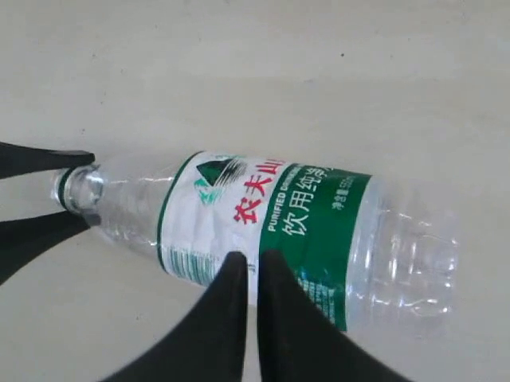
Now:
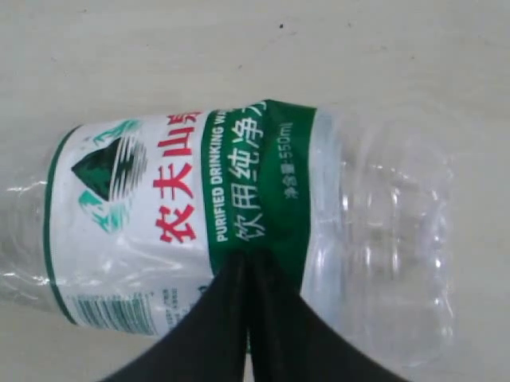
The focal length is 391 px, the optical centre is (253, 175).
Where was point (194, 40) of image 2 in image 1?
[301, 87]
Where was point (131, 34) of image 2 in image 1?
[258, 81]
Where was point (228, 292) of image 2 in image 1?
on the gripper
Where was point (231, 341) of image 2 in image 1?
on the gripper
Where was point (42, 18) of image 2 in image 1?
[196, 66]
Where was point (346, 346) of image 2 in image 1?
on the gripper
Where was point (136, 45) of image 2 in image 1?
[260, 88]
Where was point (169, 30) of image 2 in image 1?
[284, 79]
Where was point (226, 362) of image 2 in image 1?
on the gripper
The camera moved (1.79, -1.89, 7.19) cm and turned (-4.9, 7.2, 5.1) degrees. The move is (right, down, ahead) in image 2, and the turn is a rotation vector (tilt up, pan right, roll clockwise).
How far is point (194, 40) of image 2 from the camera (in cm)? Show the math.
Match in image 1: (301, 87)
Lens distortion: small
Corrected for the turn = (301, 87) rotated by (4.9, -7.2, -5.1) degrees = (243, 50)
Disparity in x = 243 - 194 = 49 px
Pixels from centre = 243 - 253 = -10 px
Depth = (focal length · move right - pixels from centre · move ahead) / disparity = (391 · 1.79 - (-10) · 7.19) / 49 = (699.89 - (-71.9)) / 49 = 771.79 / 49 = 15.8 cm
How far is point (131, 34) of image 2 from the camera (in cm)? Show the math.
Match in image 1: (258, 81)
Lens distortion: small
Corrected for the turn = (258, 81) rotated by (4.9, -7.2, -5.1) degrees = (198, 46)
Disparity in x = 198 - 131 = 67 px
Pixels from centre = 198 - 253 = -55 px
Depth = (focal length · move right - pixels from centre · move ahead) / disparity = (391 · 1.79 - (-55) · 7.19) / 67 = (699.89 - (-395.45)) / 67 = 1095.34 / 67 = 16.3 cm
